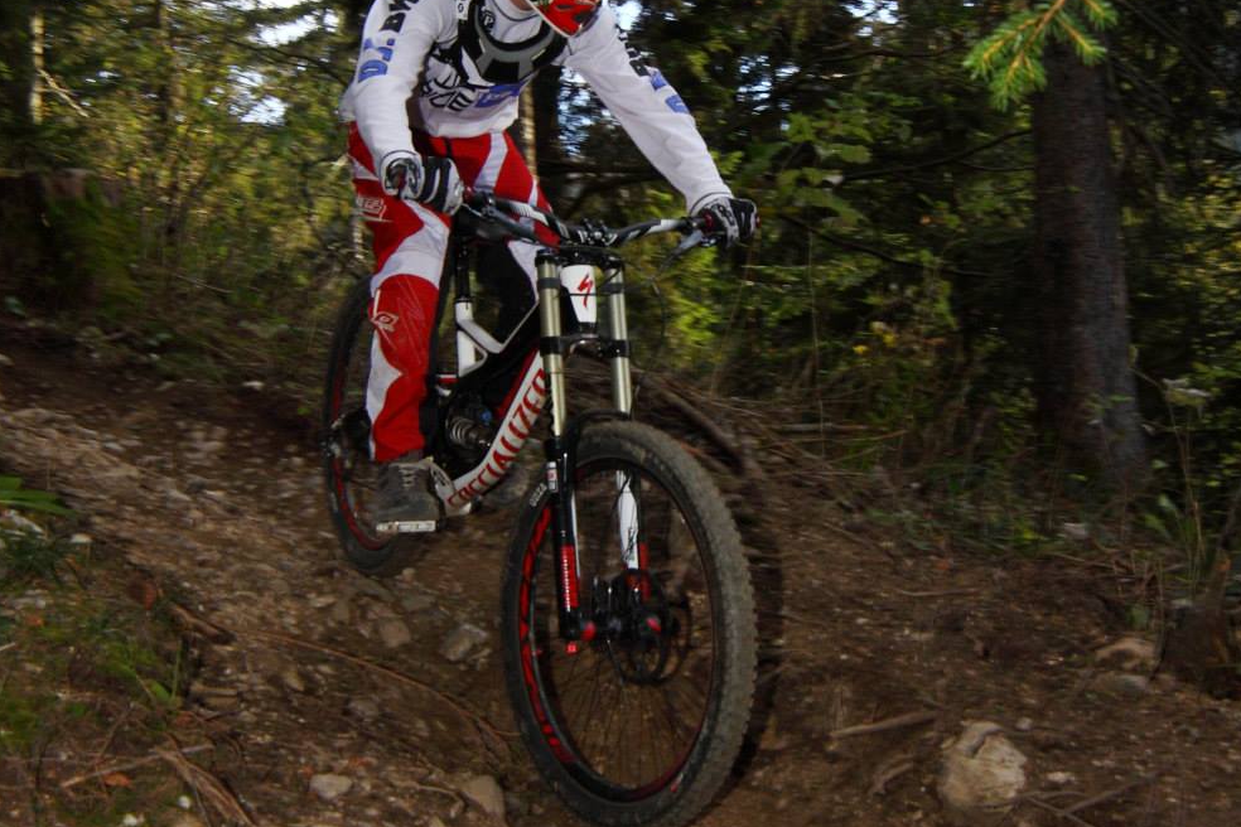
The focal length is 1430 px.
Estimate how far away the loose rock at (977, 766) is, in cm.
411.7
